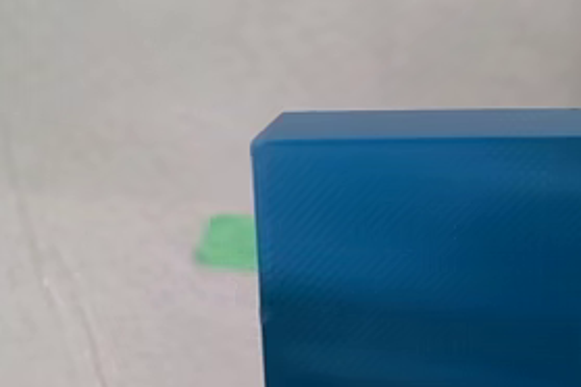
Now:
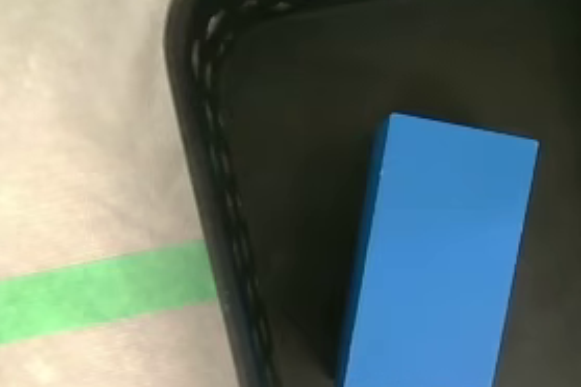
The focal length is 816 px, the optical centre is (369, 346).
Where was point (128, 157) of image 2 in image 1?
out of view
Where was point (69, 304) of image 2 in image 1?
hidden
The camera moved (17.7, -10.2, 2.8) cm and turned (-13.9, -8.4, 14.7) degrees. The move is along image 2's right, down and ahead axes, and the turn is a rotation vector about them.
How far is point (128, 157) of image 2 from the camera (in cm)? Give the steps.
Match in image 1: out of view, so can't triangulate
Estimated depth ≈ 24.5 cm
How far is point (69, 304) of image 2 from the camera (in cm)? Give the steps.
Match in image 1: hidden, so can't triangulate
Estimated depth ≈ 25.0 cm
